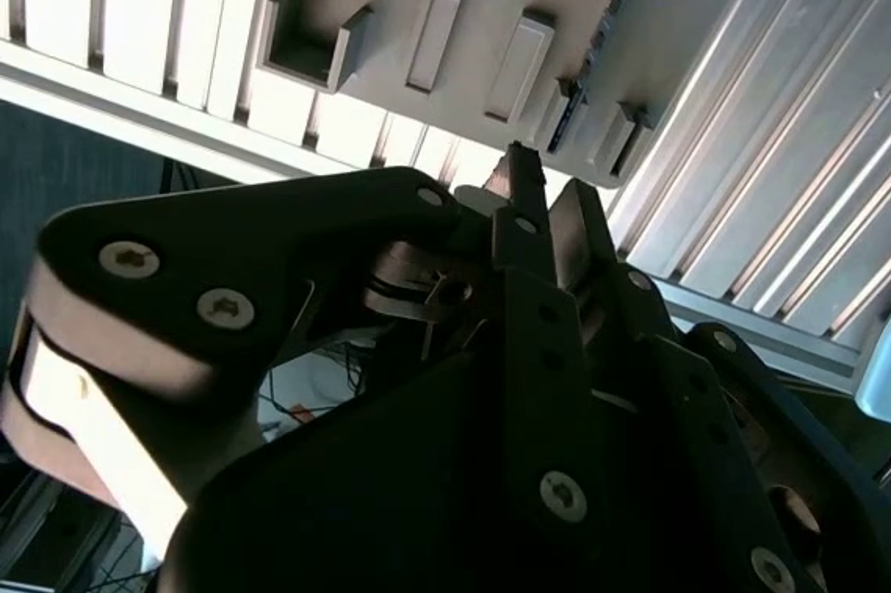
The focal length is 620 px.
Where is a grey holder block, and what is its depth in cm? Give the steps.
Location: (315, 60)
Edges: (266, 19), (358, 54)
Size in pixels = sqrt((358 - 266)^2 + (54 - 19)^2) = 98 px
Real size: about 4.4 cm
Distance = focal length * real size / size in pixels = 620 * 4.4 / 98 = 27.8 cm
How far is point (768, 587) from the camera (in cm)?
6.7
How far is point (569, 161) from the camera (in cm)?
34.9
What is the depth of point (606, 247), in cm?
14.0
